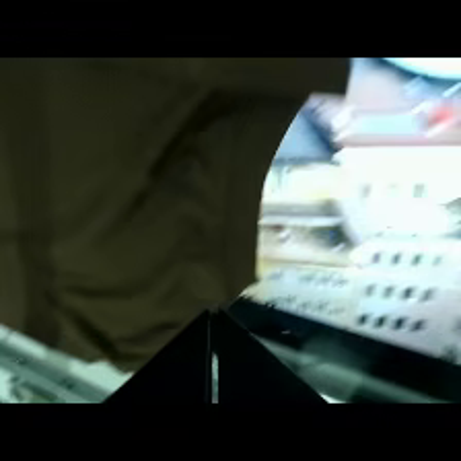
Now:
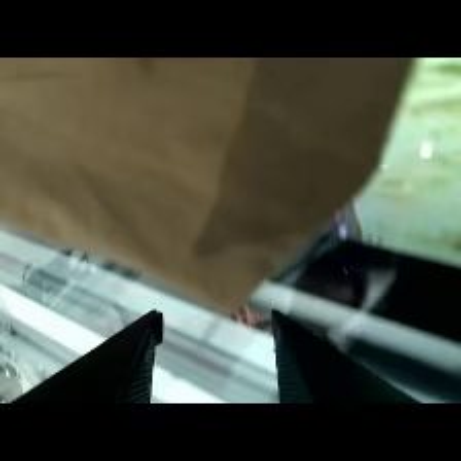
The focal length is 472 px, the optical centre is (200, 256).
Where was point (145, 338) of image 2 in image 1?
on the gripper
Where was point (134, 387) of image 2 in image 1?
on the gripper
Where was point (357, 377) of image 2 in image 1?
on the gripper
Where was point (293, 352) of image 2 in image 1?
on the gripper
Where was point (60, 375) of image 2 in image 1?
on the gripper
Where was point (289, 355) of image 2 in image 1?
on the gripper
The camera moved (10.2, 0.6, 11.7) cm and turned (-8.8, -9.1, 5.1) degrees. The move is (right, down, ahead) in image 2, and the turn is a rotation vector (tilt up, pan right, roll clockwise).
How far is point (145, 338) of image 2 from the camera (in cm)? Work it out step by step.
In image 1: it moves with the camera, so can't triangulate
Depth ≈ 13.8 cm
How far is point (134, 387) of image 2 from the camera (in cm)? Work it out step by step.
In image 1: it moves with the camera, so can't triangulate
Depth ≈ 13.0 cm
